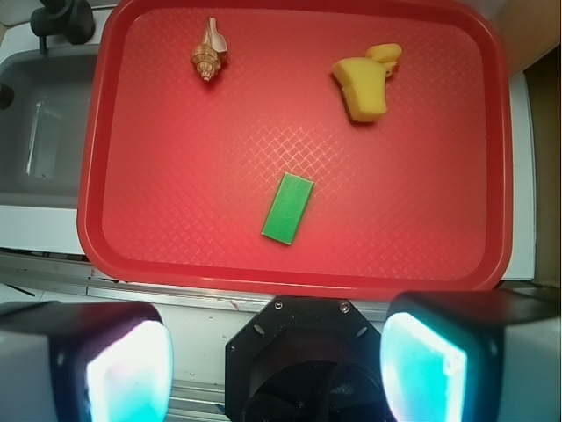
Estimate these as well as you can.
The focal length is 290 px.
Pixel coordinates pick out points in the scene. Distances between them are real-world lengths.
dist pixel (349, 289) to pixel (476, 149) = 0.186 metres
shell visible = yes
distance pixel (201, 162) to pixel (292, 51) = 0.140 metres
